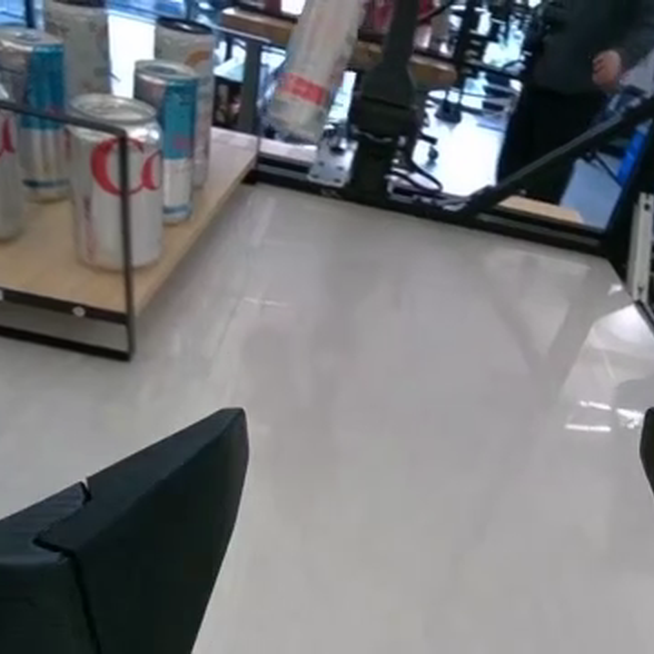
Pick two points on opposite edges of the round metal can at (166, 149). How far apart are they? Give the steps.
Real span: about 13.8 cm
Endpoints: (166, 62), (166, 222)
Apparent span = 222 - 62 = 160 px
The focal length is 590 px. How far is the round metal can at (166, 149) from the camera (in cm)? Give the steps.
Distance = focal length * real span / apparent span = 590 * 13.8 / 160 = 50.9 cm
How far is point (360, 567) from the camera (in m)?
0.364
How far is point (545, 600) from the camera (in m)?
0.378
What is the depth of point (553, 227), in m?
0.923
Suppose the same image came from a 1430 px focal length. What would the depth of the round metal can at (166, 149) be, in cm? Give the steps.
Distance = focal length * real span / apparent span = 1430 * 13.8 / 160 = 123.3 cm
